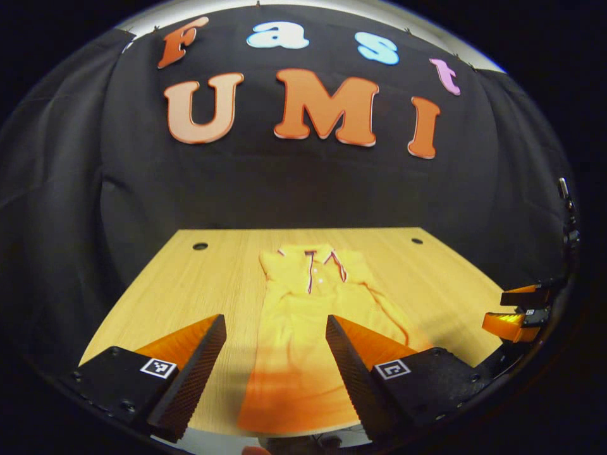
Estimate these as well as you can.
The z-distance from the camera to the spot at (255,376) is 19.1 centimeters.
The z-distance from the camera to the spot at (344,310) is 33.6 centimeters.
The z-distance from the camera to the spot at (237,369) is 19.9 centimeters.
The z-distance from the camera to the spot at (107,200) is 61.2 centimeters.
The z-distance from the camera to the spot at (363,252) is 57.1 centimeters.
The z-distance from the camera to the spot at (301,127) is 64.9 centimeters.
